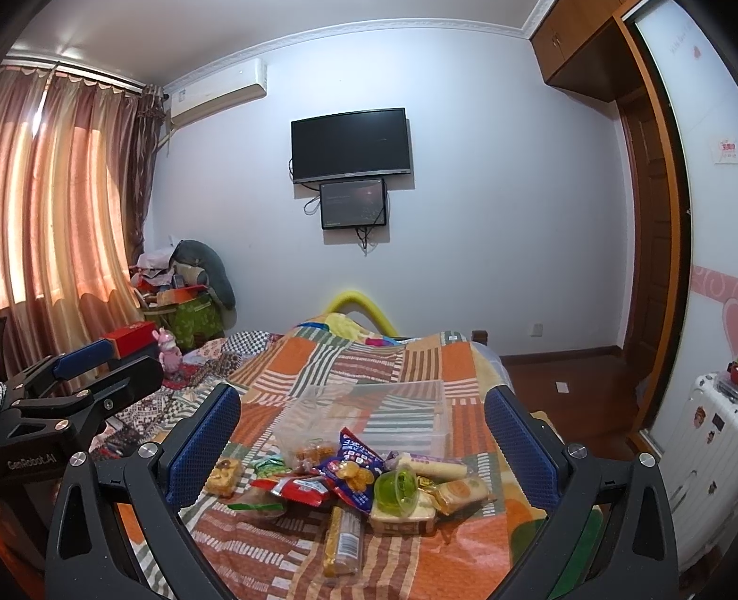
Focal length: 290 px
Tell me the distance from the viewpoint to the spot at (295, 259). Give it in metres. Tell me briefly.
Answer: In this image, the depth of the spot at (295, 259) is roughly 1.86m.
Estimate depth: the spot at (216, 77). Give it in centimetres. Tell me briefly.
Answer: Measured from the camera, the spot at (216, 77) is 146cm away.
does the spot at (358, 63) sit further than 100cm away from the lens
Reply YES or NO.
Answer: YES
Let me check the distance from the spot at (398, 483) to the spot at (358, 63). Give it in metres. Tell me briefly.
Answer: The actual distance between the spot at (398, 483) and the spot at (358, 63) is close to 2.20m.
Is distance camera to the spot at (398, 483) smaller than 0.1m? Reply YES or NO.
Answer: NO
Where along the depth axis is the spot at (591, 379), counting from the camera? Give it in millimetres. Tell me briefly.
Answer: The distance between the lens and the spot at (591, 379) is 1480mm.
